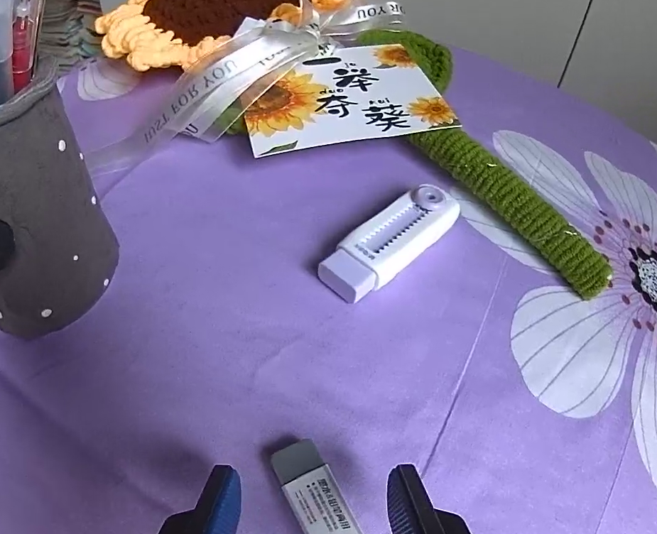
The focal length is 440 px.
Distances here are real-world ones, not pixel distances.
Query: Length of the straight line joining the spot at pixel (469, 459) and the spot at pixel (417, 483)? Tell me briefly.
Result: Around 52 millimetres, point to point.
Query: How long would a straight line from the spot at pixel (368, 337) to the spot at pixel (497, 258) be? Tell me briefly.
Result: roughly 80 millimetres
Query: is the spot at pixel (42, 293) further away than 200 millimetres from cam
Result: No
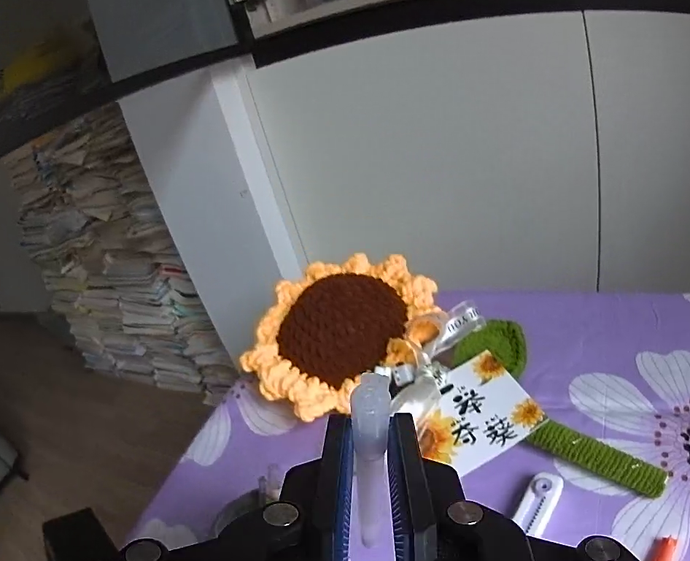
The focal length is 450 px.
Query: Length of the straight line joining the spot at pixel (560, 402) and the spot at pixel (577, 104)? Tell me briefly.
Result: Around 407 millimetres, point to point.
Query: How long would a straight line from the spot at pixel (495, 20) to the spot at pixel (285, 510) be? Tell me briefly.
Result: roughly 608 millimetres
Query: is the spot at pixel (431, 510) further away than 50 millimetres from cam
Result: Yes
